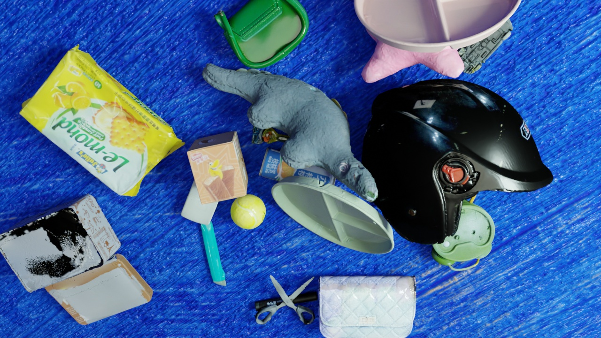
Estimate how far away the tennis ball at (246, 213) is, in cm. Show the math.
Edge pixels: (230, 211), (265, 211)
True size across the line of sight ~ 6.6 cm
Size in pixels = 265 - 230 = 35 px
Focal length ~ 430 px
Distance = focal length * true size / size in pixels = 430 * 6.6 / 35 = 81.1 cm
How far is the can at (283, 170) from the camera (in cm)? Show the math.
Edge pixels: (262, 161), (334, 183)
True size across the line of sight ~ 13.7 cm
Size in pixels = sqrt((334 - 262)**2 + (183 - 161)**2) = 75 px
Distance = focal length * true size / size in pixels = 430 * 13.7 / 75 = 78.5 cm
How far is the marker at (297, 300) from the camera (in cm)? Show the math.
Edge pixels: (255, 306), (317, 295)
True size across the line of sight ~ 13.3 cm
Size in pixels = sqrt((317 - 255)**2 + (306 - 295)**2) = 63 px
Distance = focal length * true size / size in pixels = 430 * 13.3 / 63 = 90.8 cm
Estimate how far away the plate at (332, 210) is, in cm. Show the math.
Edge pixels: (275, 184), (393, 247)
True size across the line of sight ~ 23.2 cm
Size in pixels = sqrt((393 - 275)**2 + (247 - 184)**2) = 134 px
Distance = focal length * true size / size in pixels = 430 * 23.2 / 134 = 74.4 cm
